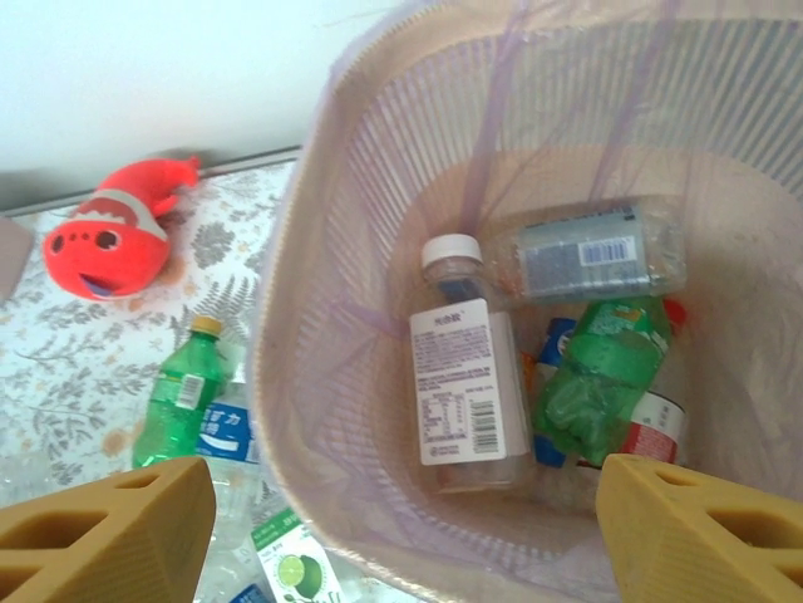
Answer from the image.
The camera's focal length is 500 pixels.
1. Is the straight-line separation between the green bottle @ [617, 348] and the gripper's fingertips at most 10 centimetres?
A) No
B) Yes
A
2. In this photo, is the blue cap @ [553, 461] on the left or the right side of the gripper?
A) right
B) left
A
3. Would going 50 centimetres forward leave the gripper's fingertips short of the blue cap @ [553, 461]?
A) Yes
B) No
B
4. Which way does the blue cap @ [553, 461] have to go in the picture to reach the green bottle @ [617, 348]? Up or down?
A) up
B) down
A
